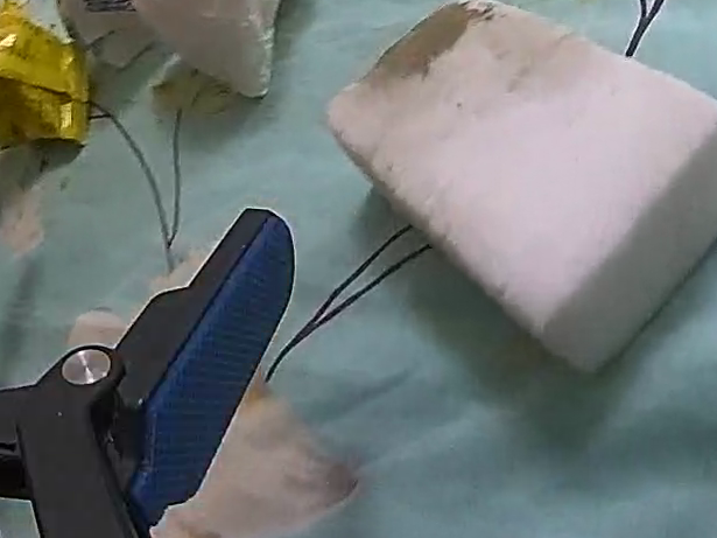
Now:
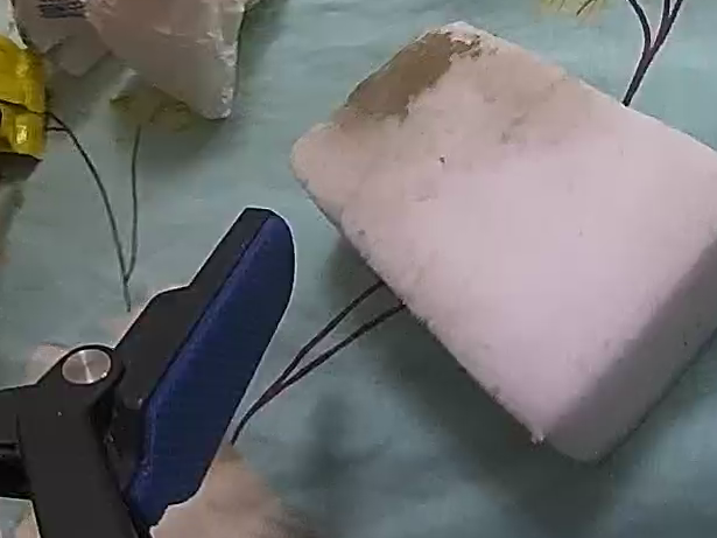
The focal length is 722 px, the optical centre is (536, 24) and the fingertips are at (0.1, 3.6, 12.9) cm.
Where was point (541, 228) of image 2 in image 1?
[544, 155]
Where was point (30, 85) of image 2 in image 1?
[74, 76]
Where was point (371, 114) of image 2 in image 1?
[397, 73]
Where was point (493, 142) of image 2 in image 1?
[503, 90]
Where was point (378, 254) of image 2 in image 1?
[403, 184]
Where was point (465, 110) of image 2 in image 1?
[480, 64]
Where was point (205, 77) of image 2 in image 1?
[245, 57]
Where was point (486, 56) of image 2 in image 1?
[498, 19]
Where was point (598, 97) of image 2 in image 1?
[595, 49]
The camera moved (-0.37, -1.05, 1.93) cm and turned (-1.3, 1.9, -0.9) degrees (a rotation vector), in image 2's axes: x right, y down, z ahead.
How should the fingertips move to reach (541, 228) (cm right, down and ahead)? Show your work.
Match in image 1: (544, 155)
Lens distortion: small
With the camera's turn undone = (544, 155) rotated by (1.3, -1.9, 0.9) degrees = (518, 138)
Parallax in y = 138 - 228 = -90 px
Pixels from centre = 138 - 24 = 114 px
Depth = (focal length * move down - pixels from centre * move ahead) / parallax = (722 * (-1.05) - 114 * 1.93) / (-90) = (-758.1 - 220.02) / (-90) = -978.12 / (-90) = 10.9 cm
Right of the camera = (x - centre x) * depth / focal length = (541 - 536) * 10.9 / 722 = 0.1 cm
Down from the camera = (y - centre y) * depth / focal length = (228 - 24) * 10.9 / 722 = 3.1 cm
Offset = (right, down, depth) - fingertips = (0.1, 3.1, 10.9) - (0.1, 3.6, 12.9) = (0.0, -0.5, -2.0) cm
Between the fingers? yes
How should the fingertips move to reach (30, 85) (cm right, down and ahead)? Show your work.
Match in image 1: (74, 76)
Lens distortion: too large to triangulate
Depth ≈ 22.0 cm
Right of the camera ≈ -18.9 cm
Down from the camera ≈ 2.3 cm
Offset = (right, down, depth) - fingertips = (-18.9, 2.3, 22.0) - (0.1, 3.6, 12.9) = (-19.0, -1.3, 9.1) cm
Between the fingers? no
